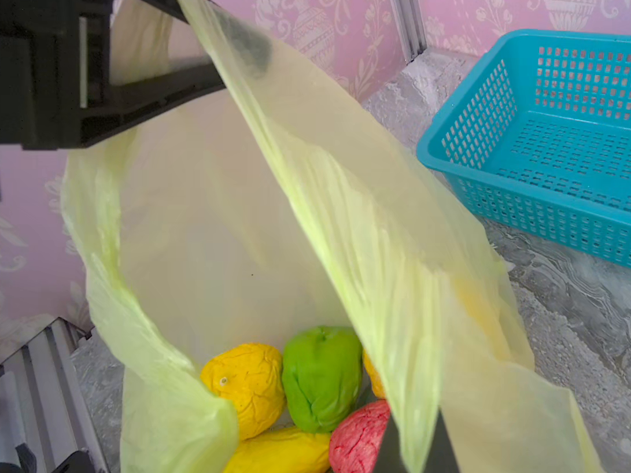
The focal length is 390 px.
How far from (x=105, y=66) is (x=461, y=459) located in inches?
7.12

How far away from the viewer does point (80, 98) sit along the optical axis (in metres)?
0.14

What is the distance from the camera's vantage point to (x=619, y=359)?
0.974 feet

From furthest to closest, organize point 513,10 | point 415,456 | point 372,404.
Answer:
point 513,10, point 372,404, point 415,456

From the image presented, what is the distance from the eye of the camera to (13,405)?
57.9cm

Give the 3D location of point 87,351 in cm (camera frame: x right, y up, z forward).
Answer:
(-26.7, -12.7, 58.2)

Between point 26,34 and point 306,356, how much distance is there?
0.897ft

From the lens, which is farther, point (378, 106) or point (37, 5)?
point (378, 106)

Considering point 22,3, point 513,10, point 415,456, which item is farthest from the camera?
point 513,10

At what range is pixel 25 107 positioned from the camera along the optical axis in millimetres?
117

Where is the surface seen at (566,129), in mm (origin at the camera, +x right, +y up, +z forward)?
(335, 133, 452)

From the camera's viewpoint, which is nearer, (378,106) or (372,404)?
(372,404)

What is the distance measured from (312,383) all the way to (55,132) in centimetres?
25.0

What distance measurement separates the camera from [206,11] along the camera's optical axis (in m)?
0.14

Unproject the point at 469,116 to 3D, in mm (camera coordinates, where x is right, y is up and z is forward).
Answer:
(184, 135, 431)

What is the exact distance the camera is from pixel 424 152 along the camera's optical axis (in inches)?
15.41

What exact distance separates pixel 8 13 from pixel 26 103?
0.02 m

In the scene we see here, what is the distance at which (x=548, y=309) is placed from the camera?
34.6 centimetres

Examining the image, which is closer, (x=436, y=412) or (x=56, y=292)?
(x=436, y=412)

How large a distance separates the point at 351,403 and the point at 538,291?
8.07 inches

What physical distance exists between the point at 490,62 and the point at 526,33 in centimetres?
6.9

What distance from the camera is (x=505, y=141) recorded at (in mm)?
481

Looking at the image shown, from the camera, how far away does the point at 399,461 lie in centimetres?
7.4
